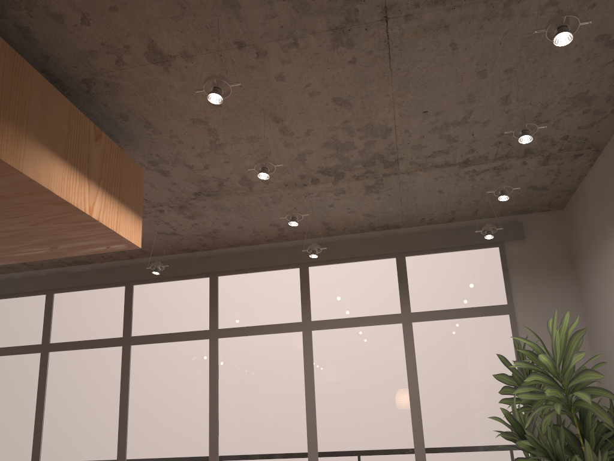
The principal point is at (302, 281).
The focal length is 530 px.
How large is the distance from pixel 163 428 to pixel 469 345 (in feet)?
10.6

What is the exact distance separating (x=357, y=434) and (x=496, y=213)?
257 cm

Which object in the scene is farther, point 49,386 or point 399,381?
point 49,386

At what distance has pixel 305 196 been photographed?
4689 mm

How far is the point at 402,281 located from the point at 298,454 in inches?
78.9

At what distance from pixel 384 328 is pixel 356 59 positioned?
2.95 metres

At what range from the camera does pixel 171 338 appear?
576 cm

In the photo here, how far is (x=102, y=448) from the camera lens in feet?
18.4

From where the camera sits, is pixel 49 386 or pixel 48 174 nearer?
pixel 48 174

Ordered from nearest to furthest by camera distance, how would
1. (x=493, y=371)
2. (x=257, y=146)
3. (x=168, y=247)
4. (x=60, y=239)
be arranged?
(x=60, y=239) < (x=257, y=146) < (x=493, y=371) < (x=168, y=247)

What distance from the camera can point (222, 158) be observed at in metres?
3.98

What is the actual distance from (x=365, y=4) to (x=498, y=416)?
12.4ft

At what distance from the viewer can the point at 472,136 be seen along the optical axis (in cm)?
383

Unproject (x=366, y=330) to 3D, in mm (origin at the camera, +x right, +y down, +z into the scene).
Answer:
(641, 489, 5346)

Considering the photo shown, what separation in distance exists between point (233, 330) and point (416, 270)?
2014 millimetres

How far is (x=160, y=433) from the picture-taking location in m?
5.52

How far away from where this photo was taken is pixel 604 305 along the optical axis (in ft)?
14.5

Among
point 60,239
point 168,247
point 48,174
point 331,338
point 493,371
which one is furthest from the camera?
point 168,247

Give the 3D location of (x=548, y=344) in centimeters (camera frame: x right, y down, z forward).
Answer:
(230, 59, 496)

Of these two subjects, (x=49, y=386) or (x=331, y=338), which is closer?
(x=331, y=338)

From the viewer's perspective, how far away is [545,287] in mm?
5098

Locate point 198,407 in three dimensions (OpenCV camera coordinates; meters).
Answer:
(-1.09, 1.31, 5.51)

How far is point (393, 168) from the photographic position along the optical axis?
13.9ft
